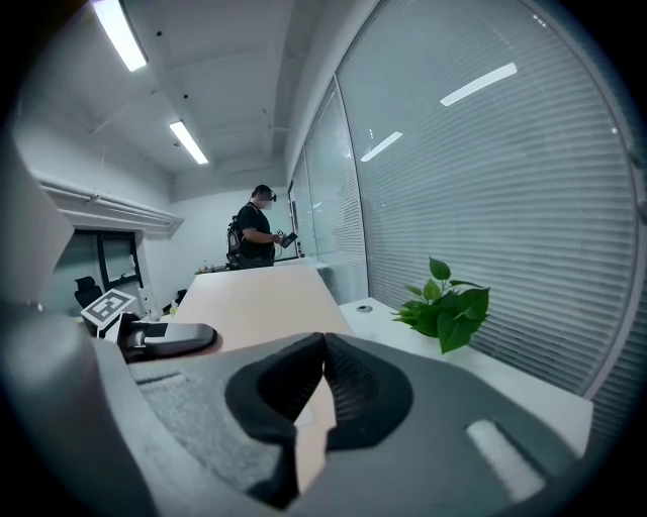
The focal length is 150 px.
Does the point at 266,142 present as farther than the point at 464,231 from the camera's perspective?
Yes

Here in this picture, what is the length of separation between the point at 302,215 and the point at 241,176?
2482 millimetres

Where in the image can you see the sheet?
[254, 304]

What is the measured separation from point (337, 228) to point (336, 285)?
1.909ft

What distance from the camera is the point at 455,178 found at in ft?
1.195

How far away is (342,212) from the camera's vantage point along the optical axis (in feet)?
3.750

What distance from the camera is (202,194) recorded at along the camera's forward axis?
3127 mm

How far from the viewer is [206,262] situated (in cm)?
325.7

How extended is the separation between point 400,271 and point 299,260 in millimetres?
1806

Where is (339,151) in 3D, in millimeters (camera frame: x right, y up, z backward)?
(108, 804, -1018)

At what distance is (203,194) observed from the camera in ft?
10.292

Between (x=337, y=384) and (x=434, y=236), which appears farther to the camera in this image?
(x=434, y=236)

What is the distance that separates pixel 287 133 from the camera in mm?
2728

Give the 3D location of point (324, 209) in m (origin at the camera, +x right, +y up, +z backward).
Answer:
(-0.009, 0.493, -1.512)

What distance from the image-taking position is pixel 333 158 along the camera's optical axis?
3.683ft

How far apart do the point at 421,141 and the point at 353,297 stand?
1.069 m

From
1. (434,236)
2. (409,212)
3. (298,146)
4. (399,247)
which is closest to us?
(434,236)

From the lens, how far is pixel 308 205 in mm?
2018
